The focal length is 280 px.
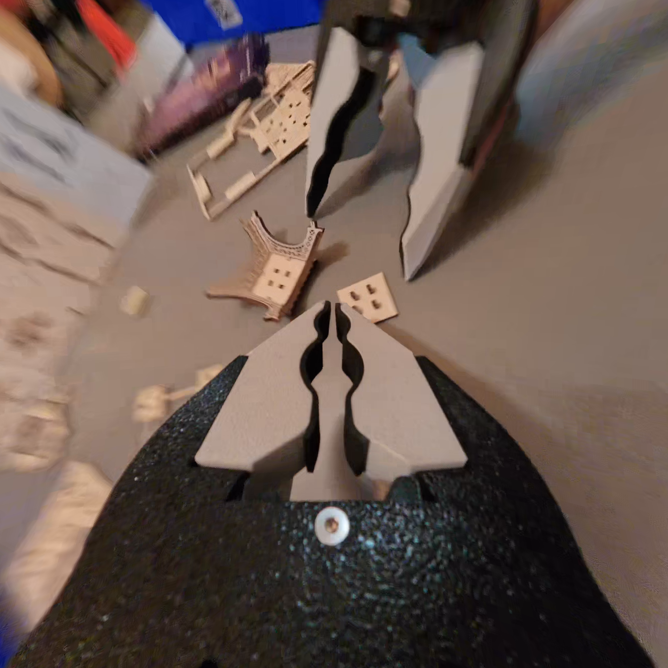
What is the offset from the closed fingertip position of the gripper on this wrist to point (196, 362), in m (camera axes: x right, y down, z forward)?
(-0.108, 0.037, 0.068)

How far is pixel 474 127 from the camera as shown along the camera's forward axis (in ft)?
0.394

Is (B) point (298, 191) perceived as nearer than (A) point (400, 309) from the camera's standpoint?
No

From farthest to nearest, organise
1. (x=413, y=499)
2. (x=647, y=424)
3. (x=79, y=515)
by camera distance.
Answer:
1. (x=79, y=515)
2. (x=647, y=424)
3. (x=413, y=499)

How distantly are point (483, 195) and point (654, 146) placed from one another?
0.269 feet

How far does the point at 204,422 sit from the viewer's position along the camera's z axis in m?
0.074

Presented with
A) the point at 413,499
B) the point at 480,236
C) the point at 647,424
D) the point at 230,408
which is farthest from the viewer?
the point at 480,236

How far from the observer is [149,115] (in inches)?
13.81

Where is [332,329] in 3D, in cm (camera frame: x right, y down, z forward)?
(-0.1, -0.3, 18.6)

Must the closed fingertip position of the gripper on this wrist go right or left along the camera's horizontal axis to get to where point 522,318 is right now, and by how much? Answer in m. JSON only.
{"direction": "right", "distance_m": 0.100}

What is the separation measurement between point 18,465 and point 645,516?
428mm

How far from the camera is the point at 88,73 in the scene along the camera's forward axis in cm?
275.0

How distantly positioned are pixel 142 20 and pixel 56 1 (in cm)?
212.7

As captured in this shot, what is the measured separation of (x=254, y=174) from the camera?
266mm

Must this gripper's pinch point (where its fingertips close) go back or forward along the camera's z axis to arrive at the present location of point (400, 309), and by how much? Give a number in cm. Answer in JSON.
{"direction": "forward", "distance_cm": 2.3}

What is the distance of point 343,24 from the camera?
14.5 centimetres

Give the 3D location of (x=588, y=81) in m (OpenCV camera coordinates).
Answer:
(0.157, -0.155, 0.172)

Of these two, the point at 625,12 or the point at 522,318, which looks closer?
the point at 522,318

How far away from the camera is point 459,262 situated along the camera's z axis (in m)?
0.171

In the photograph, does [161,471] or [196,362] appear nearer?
[161,471]

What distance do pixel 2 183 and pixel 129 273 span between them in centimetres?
12.4

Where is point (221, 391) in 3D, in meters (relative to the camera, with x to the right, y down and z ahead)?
(-0.033, 0.017, 0.083)

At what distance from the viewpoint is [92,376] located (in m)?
0.258

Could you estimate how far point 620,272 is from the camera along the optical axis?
13.9 cm

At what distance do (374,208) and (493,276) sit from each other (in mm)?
96

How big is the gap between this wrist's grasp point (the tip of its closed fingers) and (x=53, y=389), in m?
0.301

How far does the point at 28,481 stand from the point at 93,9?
3635 mm
